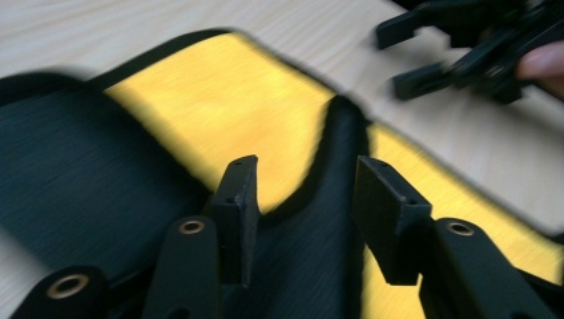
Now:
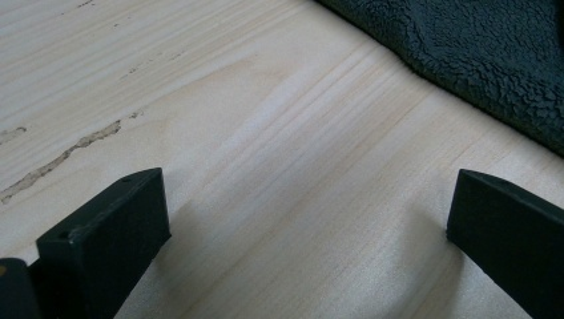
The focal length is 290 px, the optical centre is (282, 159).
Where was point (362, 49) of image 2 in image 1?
out of view
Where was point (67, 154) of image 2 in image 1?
out of view
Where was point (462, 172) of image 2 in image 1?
on the gripper
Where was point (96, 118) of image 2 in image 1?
out of view
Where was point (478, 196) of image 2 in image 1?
on the gripper
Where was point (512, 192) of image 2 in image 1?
on the gripper
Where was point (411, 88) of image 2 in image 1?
out of view
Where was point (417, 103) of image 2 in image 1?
out of view
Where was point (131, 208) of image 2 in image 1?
on the gripper
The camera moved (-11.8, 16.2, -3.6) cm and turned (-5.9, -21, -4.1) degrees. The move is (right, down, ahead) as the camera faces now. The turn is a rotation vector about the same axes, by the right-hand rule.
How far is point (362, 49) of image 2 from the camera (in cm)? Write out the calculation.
Match in image 1: out of view, so can't triangulate
Estimated depth ≈ 13.5 cm
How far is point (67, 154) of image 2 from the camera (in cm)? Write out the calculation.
Match in image 1: out of view, so can't triangulate
Estimated depth ≈ 11.0 cm
